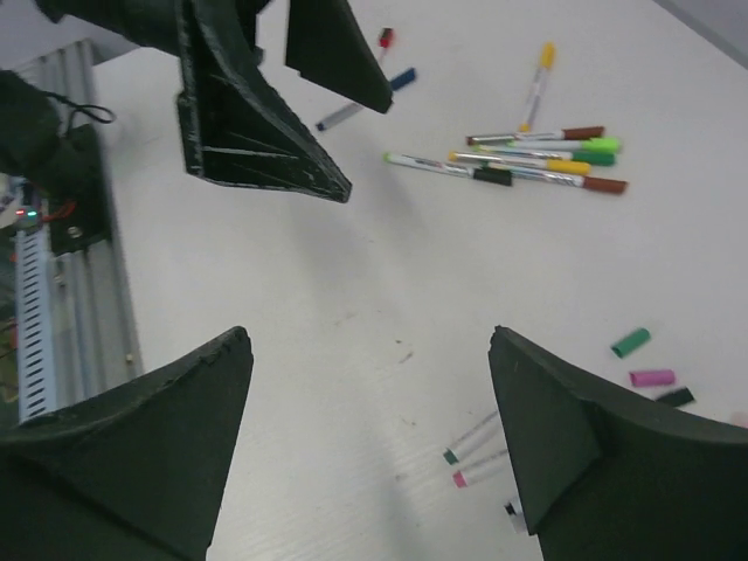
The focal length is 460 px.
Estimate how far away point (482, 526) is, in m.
0.335
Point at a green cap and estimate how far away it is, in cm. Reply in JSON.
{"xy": [598, 158], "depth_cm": 45.5}
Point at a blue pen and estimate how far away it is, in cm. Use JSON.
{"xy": [401, 81], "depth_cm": 54.8}
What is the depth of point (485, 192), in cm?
46.7
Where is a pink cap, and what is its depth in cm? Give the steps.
Pixel: (643, 379)
Edge pixels: (631, 379), (674, 377)
Size in the image = √((674 − 631)² + (379 − 377)²) = 43 px
Actual size ≈ 3.3 cm
Depth = focal length × actual size ÷ size in the image = 460 × 3.3 ÷ 43 = 35.3 cm
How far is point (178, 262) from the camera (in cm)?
48.5
